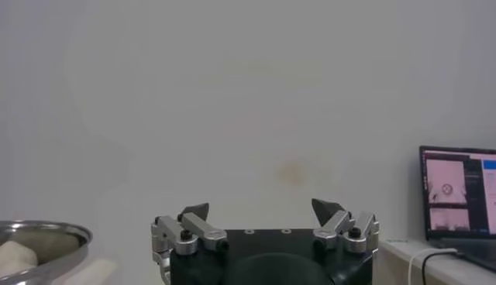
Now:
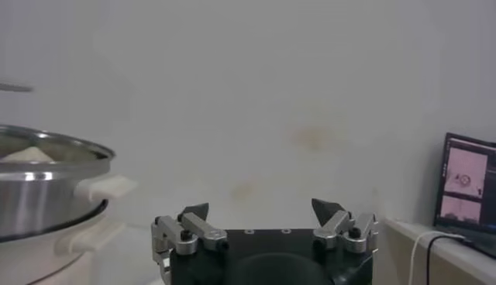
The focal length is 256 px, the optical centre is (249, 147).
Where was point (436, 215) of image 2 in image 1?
[427, 229]
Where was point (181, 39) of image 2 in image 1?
[152, 100]
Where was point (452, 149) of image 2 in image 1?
[428, 161]
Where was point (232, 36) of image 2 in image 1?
[200, 89]
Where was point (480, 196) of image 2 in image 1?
[465, 202]
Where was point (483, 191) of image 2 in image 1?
[467, 197]
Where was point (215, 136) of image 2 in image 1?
[198, 187]
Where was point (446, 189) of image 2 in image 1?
[430, 201]
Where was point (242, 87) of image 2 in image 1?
[217, 135]
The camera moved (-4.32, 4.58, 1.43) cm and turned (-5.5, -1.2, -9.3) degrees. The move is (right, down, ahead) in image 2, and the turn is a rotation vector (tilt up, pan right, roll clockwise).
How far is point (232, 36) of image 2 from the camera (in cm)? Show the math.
Same point in image 1: (200, 89)
Lens distortion: small
With the camera's turn undone = (200, 89) rotated by (5.5, 1.2, 9.3) degrees = (216, 56)
Shift in y = 56 - 36 = 20 px
Pixels from centre = 56 - 147 = -91 px
Depth = (focal length * move down - pixels from centre * move ahead) / shift = (256 * 4.58 - (-91) * 1.43) / 20 = (1172.48 - (-130.13)) / 20 = 1302.61 / 20 = 65.1 cm
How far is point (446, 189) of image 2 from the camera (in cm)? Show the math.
Same point in image 1: (430, 201)
Lens distortion: small
With the camera's turn undone = (430, 201) rotated by (5.5, 1.2, 9.3) degrees = (425, 205)
Shift in x = 425 - 446 = -21 px
Pixels from centre = 425 - 249 = 176 px
Depth = (focal length * move right - pixels from centre * move ahead) / shift = (256 * (-4.32) - 176 * 1.43) / (-21) = (-1105.92 - 251.68) / (-21) = -1357.6 / (-21) = 64.6 cm
